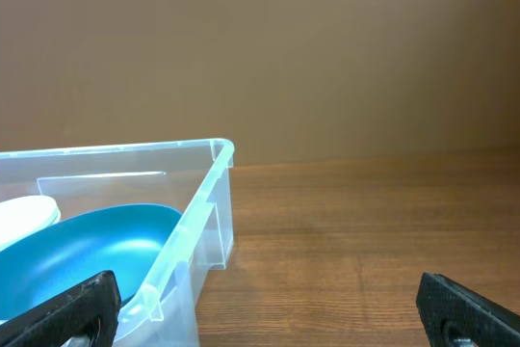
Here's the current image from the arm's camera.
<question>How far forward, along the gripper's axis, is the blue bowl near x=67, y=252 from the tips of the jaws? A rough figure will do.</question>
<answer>Approximately 21 centimeters.</answer>
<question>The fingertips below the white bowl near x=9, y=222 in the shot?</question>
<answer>Yes.</answer>
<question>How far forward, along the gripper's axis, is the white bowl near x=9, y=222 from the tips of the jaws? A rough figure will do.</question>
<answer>Approximately 24 centimeters.</answer>
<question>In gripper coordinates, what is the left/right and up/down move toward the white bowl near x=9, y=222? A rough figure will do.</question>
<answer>Left 33 centimeters and down 14 centimeters.</answer>
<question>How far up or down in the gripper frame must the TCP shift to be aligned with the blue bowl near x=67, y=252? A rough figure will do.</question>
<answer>Down 16 centimeters.</answer>
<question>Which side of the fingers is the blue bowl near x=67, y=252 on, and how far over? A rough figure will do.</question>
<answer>Left 24 centimeters.</answer>
